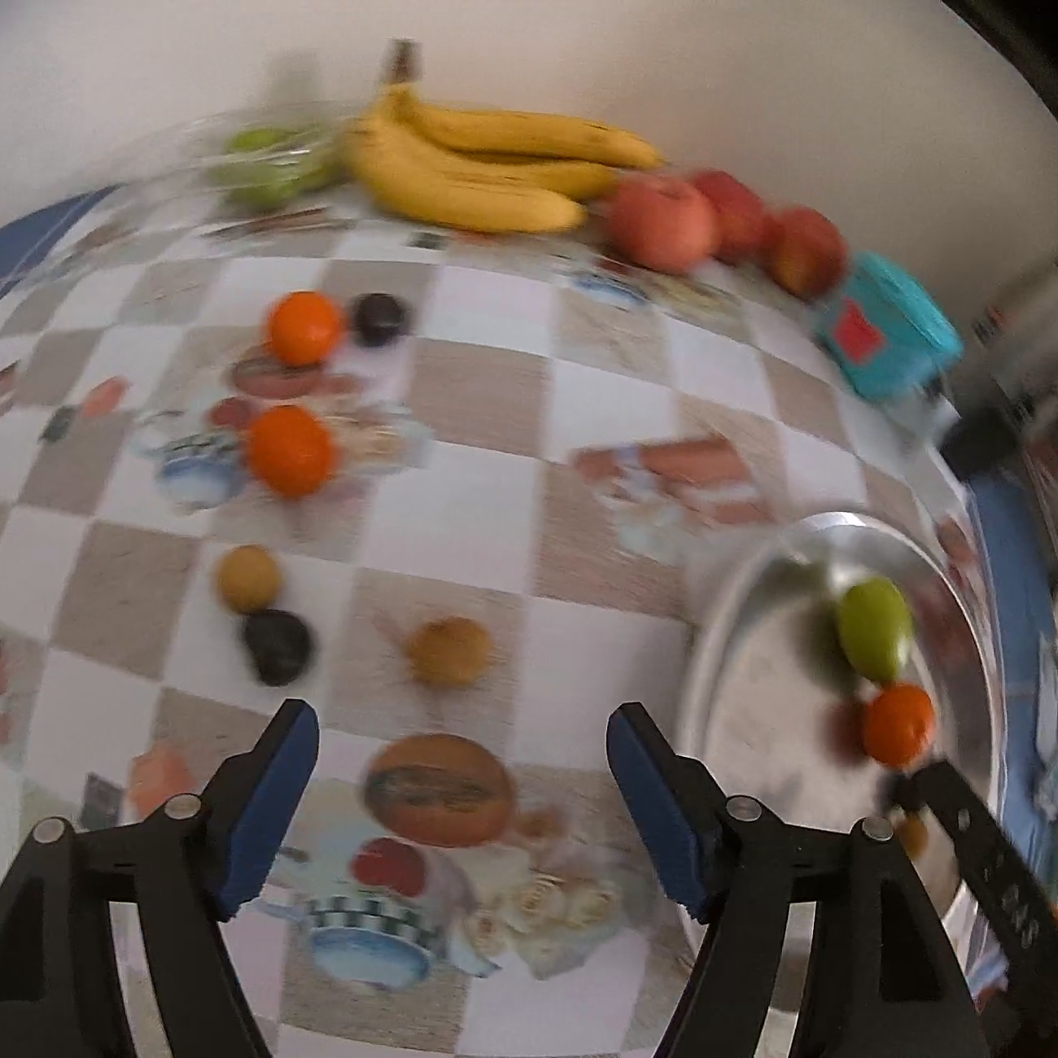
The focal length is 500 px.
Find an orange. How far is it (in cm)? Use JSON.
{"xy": [288, 446], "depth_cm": 17.0}
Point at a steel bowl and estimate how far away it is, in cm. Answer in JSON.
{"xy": [772, 699], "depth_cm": 17.7}
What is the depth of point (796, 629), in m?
0.19
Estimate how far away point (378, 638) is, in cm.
17.8
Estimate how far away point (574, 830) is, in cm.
15.8
